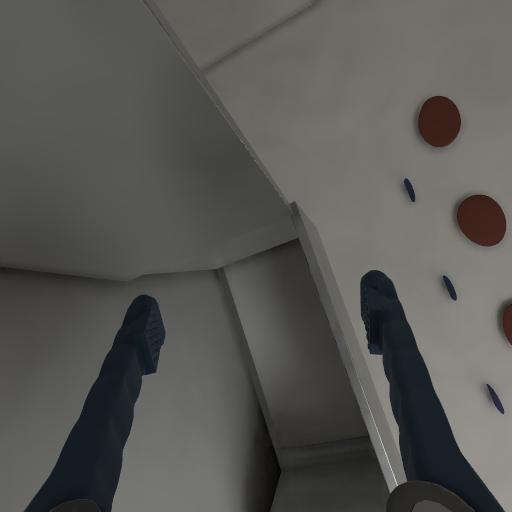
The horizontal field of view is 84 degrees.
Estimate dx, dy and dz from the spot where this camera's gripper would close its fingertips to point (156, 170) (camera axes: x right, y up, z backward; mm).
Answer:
(-95, 111, -90)

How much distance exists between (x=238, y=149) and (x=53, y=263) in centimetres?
31.2

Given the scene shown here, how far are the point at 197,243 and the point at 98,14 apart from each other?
0.339m

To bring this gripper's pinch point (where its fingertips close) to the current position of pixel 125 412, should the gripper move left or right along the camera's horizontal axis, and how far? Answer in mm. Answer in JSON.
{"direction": "left", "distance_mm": 51}

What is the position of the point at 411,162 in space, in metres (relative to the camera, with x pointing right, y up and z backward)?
(0.685, 0.412, -1.241)

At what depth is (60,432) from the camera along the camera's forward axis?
0.357 metres

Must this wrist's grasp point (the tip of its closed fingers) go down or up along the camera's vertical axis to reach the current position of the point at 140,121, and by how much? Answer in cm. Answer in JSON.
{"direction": "up", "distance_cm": 13.0}

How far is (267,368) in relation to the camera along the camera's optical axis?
35.10 inches

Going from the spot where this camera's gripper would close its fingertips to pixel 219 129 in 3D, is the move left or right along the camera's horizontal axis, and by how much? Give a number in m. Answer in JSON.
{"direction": "left", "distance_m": 0.032}

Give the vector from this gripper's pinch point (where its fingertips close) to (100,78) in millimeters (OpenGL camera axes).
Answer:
(-96, 138, 4)

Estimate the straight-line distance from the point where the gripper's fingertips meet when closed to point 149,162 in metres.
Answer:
0.168

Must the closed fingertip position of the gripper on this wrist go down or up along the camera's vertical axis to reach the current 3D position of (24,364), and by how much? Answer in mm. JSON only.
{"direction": "down", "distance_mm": 103}

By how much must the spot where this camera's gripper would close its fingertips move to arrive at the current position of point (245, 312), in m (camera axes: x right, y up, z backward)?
(-0.036, -0.153, -0.741)

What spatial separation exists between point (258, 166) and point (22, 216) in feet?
0.784

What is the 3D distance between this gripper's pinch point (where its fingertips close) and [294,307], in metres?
0.716

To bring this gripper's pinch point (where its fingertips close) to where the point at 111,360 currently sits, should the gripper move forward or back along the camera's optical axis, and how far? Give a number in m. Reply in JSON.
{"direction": "back", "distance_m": 0.054}

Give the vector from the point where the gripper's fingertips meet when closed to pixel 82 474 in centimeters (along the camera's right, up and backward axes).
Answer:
(-4.8, -2.7, 9.9)

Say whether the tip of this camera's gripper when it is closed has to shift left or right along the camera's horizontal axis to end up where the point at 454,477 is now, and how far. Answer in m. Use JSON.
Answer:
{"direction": "right", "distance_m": 0.042}

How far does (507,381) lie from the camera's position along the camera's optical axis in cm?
113.2

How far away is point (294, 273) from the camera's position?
34.25 inches
